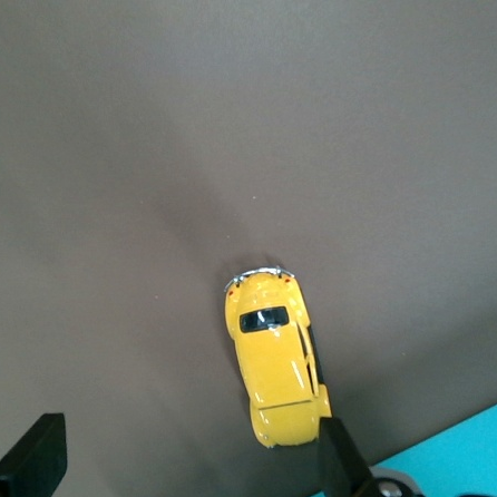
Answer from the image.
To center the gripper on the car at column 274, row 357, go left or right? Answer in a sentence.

The car at column 274, row 357 is positioned to the gripper's right.

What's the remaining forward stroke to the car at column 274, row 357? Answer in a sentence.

Along the tool axis, the car at column 274, row 357 sits beyond the tool tip by 68 millimeters.

